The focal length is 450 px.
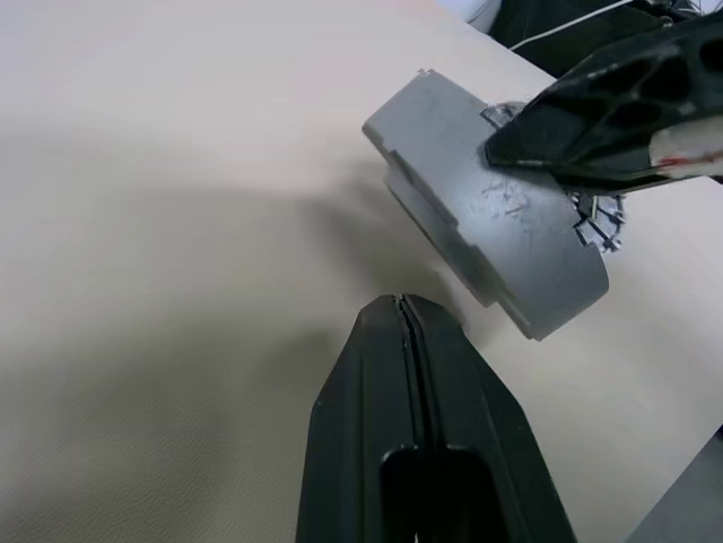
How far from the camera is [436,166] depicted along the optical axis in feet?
0.34

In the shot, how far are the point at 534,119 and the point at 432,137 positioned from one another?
0.02 metres

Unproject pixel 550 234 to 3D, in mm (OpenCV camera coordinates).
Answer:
(42, -8, 98)

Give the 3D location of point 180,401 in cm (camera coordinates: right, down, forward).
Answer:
(-4.0, 2.8, 9.7)

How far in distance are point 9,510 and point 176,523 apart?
29 mm

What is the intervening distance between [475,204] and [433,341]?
0.04m

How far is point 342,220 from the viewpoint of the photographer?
160mm

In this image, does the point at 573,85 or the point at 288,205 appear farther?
the point at 288,205

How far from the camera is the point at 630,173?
9.3cm

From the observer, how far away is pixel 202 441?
92mm

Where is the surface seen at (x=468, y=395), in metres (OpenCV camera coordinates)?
(0.015, 0.017, 0.063)

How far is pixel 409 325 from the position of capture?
7.8 centimetres

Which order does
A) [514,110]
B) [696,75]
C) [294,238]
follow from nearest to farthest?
[696,75] < [514,110] < [294,238]

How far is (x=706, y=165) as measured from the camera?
8.7 centimetres

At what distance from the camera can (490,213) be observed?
0.10 metres

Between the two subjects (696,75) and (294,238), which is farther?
(294,238)

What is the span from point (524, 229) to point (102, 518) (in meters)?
0.10

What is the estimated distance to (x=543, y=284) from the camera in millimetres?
98

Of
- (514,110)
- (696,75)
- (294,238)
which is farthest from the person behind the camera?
(294,238)

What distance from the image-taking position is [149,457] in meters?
0.09

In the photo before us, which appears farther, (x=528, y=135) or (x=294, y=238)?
(x=294, y=238)
